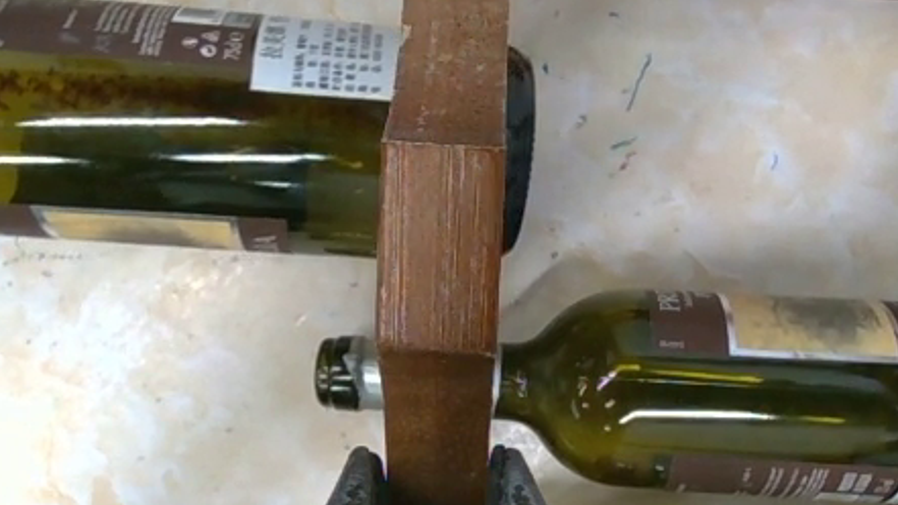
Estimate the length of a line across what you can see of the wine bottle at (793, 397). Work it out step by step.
Actual size ~ 6.9 cm
Endpoints: (788, 496), (799, 301)
Size in the image = sqrt((799 - 788)**2 + (496 - 301)**2) = 195 px
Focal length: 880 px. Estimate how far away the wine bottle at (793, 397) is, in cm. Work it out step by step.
Depth = focal length * actual size / size in the image = 880 * 6.9 / 195 = 31.1 cm
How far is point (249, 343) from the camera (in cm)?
36.9
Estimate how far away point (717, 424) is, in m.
0.301
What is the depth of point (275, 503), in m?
0.377
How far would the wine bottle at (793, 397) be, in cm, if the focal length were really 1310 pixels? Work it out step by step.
Depth = focal length * actual size / size in the image = 1310 * 6.9 / 195 = 46.4 cm
